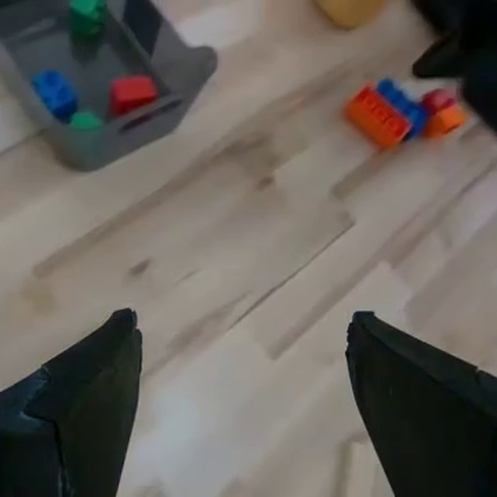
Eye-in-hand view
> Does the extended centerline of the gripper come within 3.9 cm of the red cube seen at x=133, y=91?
No.
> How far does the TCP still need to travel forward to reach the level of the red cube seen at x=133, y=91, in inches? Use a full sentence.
The remaining forward travel before the fingers are even with the red cube seen at x=133, y=91 is 11.6 in.
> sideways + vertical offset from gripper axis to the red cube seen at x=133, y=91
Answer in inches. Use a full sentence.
It's 2.8 in left and 2.2 in up in the gripper's frame.
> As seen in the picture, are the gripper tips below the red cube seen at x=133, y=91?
Yes.
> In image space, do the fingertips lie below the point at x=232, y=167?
Yes.
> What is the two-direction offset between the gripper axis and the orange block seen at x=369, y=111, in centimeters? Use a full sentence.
It's 15.6 cm right and 3.6 cm up in the gripper's frame.
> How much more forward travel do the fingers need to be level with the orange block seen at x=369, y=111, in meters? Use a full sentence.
The axial distance from the jaws to the orange block seen at x=369, y=111 is 0.382 m.
